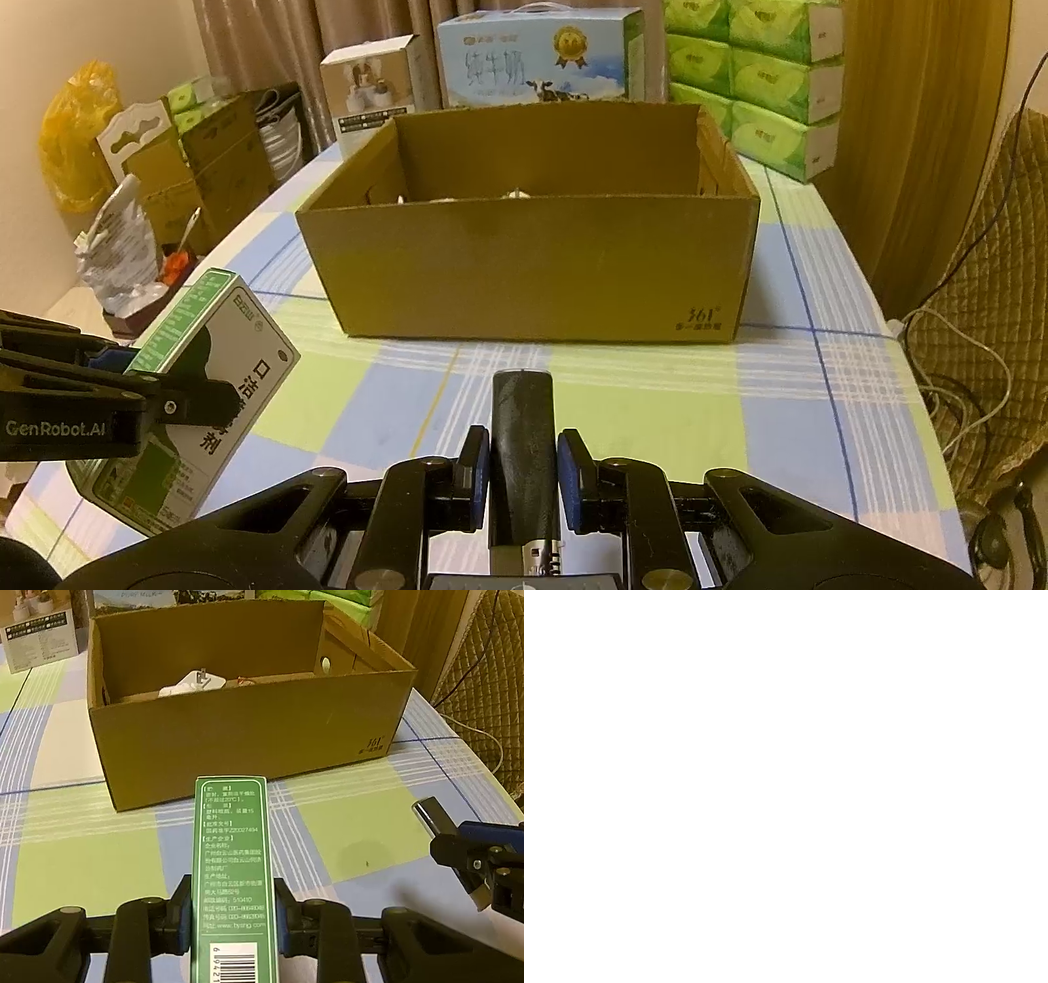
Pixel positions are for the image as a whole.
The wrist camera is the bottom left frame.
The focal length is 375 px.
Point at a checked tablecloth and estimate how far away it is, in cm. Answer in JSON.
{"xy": [36, 836], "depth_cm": 34.2}
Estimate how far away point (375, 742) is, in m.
0.42
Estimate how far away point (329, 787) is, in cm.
41.3
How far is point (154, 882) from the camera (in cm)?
32.0
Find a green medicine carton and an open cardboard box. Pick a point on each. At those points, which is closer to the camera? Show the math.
Green medicine carton: pixel (231, 872), depth ≈ 13.0 cm
Open cardboard box: pixel (245, 737), depth ≈ 34.9 cm
Depths: 13.0 < 34.9
Answer: green medicine carton
